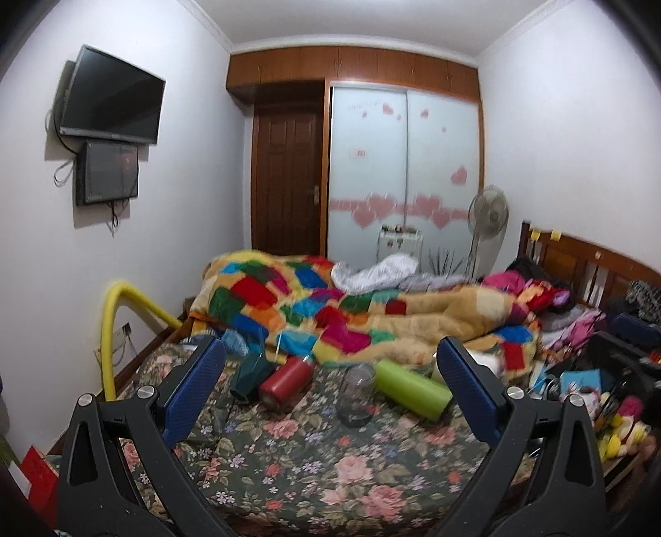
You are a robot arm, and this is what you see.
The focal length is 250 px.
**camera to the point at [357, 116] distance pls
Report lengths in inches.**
80.8 in

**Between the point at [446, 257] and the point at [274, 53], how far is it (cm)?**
270.8 cm

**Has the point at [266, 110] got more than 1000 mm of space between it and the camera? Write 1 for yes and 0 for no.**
1

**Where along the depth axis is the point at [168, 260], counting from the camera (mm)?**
1519 mm

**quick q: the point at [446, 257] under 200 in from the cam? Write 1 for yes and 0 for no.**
1

